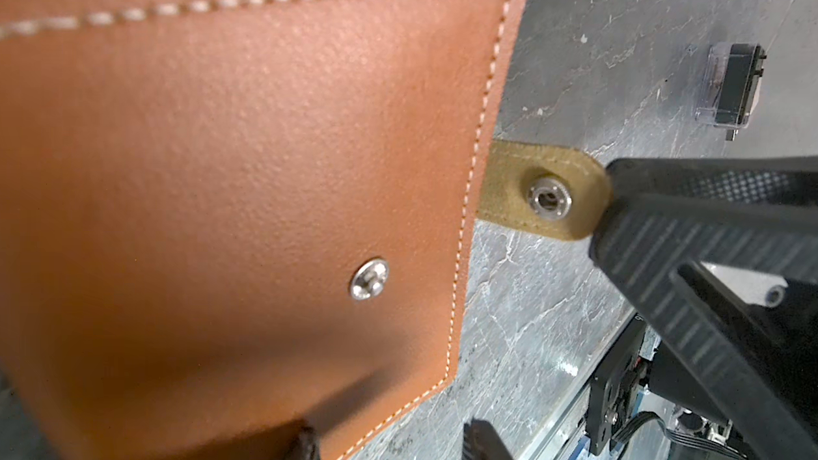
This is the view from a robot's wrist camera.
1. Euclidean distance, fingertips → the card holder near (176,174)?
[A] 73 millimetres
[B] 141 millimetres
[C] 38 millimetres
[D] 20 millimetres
A
